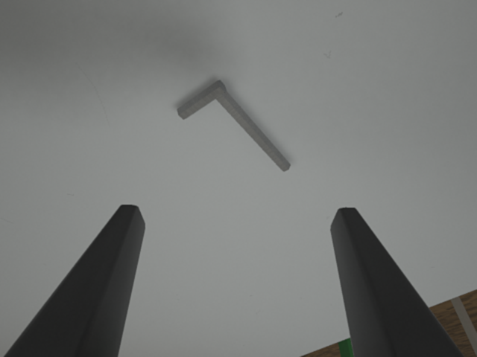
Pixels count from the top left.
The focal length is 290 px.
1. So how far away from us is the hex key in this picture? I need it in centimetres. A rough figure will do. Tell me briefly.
The estimated depth of the hex key from the camera is 17 centimetres.
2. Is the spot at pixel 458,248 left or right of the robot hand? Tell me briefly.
Relative to the end effector, the spot at pixel 458,248 falls on the right.
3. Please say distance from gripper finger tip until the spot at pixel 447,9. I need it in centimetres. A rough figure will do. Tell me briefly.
Right now, the spot at pixel 447,9 is 14 centimetres from the gripper tips.
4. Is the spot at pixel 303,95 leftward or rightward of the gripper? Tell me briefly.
The lateral correction needed for the spot at pixel 303,95 is to the right.
